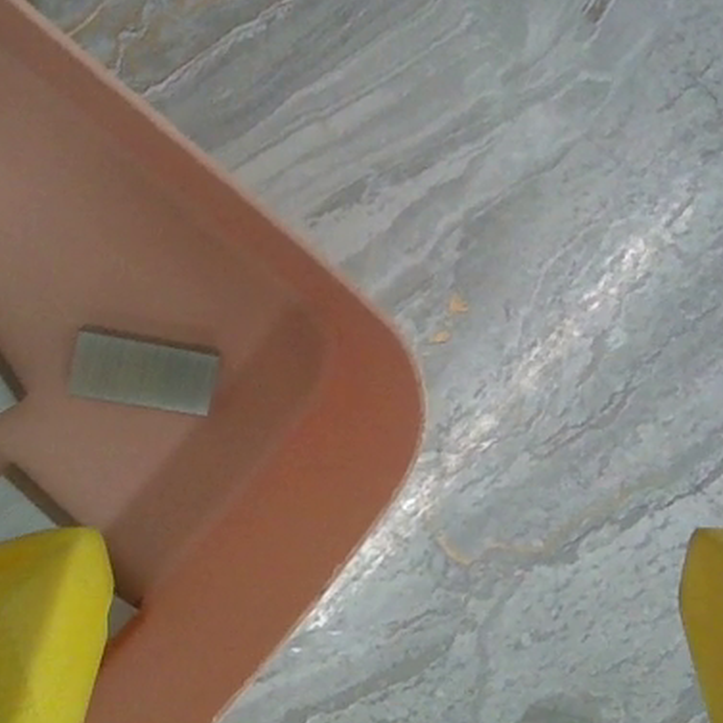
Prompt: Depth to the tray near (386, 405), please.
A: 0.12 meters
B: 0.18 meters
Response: A

